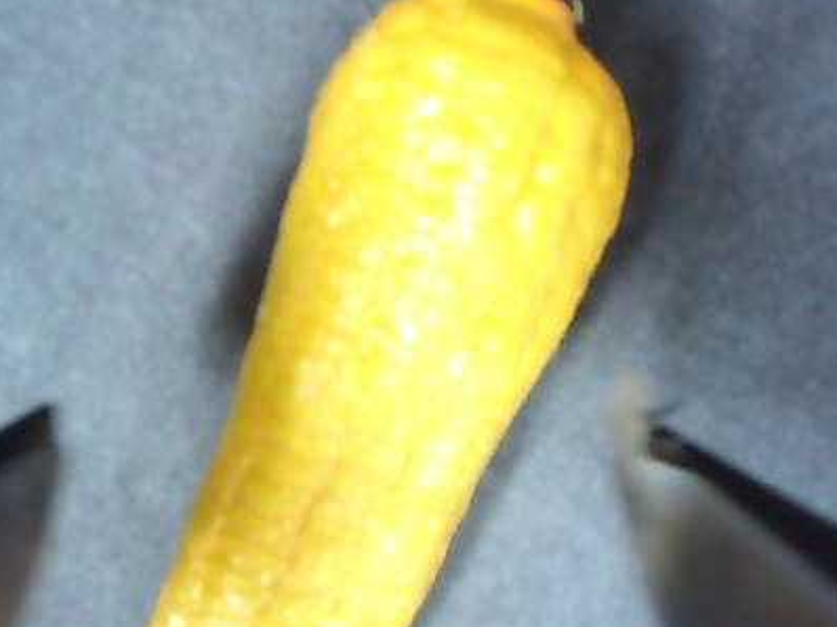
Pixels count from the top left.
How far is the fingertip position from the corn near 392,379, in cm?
2.4

